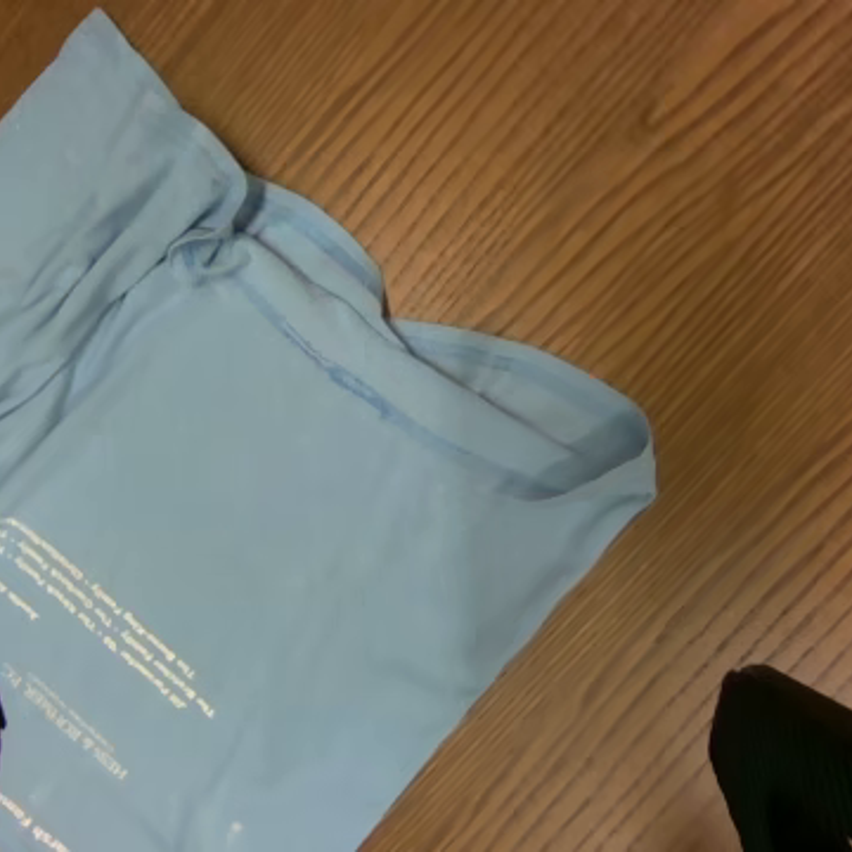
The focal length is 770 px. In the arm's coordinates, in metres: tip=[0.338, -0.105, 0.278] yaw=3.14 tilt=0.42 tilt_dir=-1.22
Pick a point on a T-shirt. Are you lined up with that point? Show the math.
T-shirt: at (159, 483)
Going straight down, the gripper lands at: (447, 475)
Offset right in the image ~ -0.152 m
Offset up in the image ~ -0.008 m
Image right, in the arm's axes = (cos(yaw), sin(yaw)) = (cos(3.14), sin(3.14)) = (-1.000, 0.002)
Image up, in the arm's axes = (-sin(yaw), cos(yaw)) = (-0.002, -1.000)
Move = offset right * image right + offset up * image up = -0.152 * (-1.000, 0.002) + (-0.008) * (-0.002, -1.000) = (0.152, 0.008) m
Goal = tip + move = (0.338, -0.105) + (0.152, 0.008) = (0.490, -0.097) m
Length of the move = sqrt(0.152**2 + 0.008**2) = 0.152 m
Lined up (within 0.02 m)? 0.152 >= 0.02, so no
